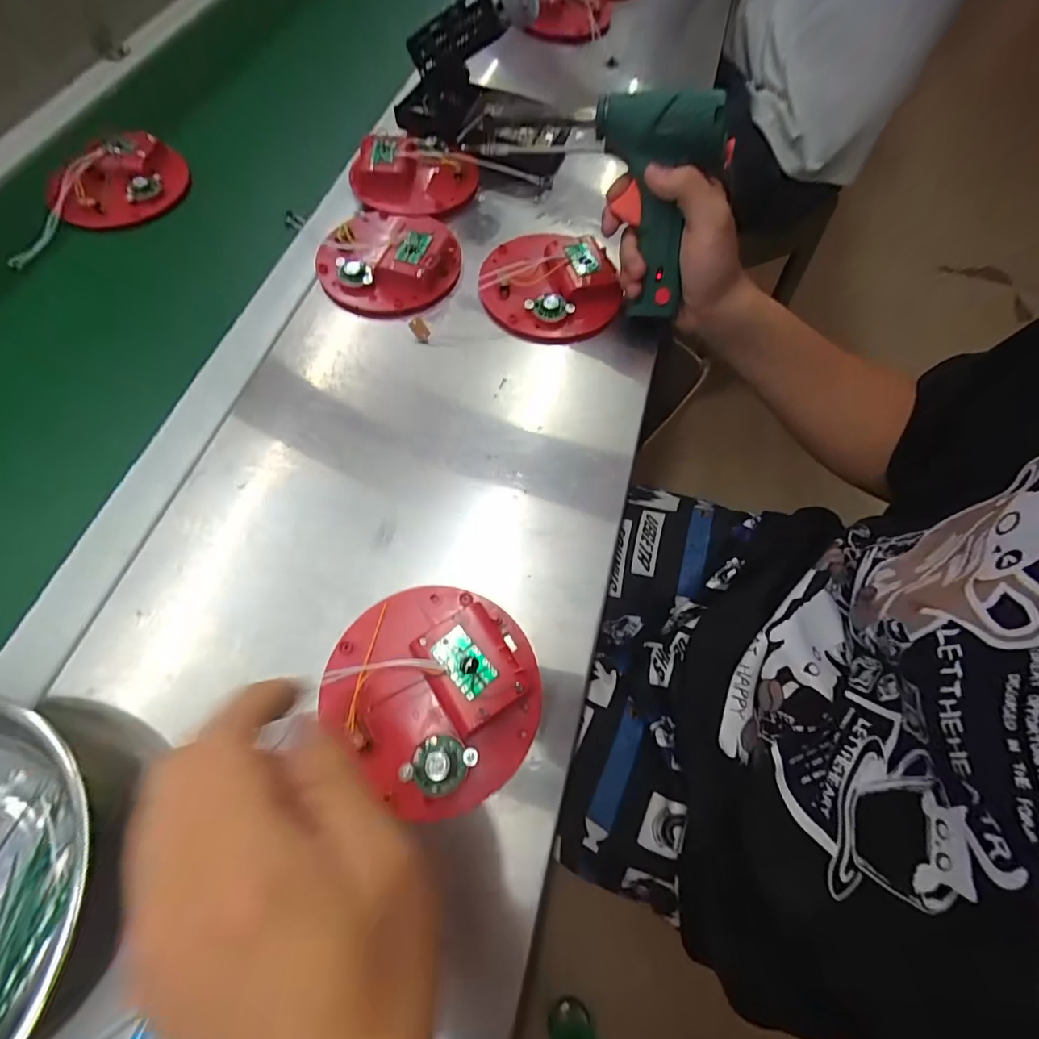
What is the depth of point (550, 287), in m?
0.373
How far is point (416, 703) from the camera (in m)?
0.253
